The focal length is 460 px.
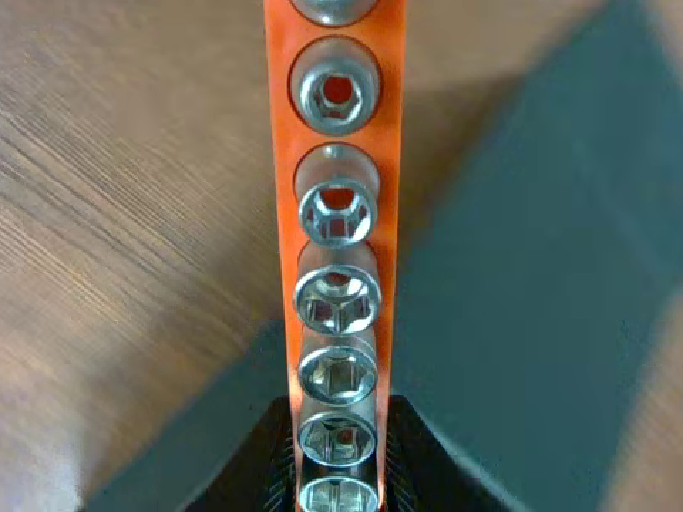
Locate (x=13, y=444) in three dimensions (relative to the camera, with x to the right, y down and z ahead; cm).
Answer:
(-17.3, 10.0, 24.2)

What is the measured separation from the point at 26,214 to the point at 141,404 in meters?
0.114

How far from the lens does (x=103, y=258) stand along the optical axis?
22.6 centimetres

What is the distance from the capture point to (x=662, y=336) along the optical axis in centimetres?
31.7

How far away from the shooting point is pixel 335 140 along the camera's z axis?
7.3 cm

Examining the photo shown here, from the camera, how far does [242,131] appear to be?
0.223 meters

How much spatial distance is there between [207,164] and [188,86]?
36 millimetres

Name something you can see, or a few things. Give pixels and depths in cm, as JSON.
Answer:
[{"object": "orange socket rail", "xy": [285, 142], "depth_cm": 7.4}, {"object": "lid", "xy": [557, 286], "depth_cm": 24.6}]

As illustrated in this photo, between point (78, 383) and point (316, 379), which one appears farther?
point (78, 383)

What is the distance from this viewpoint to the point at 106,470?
25.7 cm

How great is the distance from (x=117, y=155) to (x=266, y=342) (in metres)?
0.116

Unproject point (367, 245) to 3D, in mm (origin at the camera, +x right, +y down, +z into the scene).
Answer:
(5, -2, 80)

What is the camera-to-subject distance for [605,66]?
0.254m

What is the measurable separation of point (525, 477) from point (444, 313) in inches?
3.69

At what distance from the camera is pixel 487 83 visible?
242 mm

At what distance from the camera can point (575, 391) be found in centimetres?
24.7

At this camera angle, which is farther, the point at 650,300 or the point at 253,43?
the point at 650,300

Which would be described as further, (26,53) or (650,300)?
(650,300)
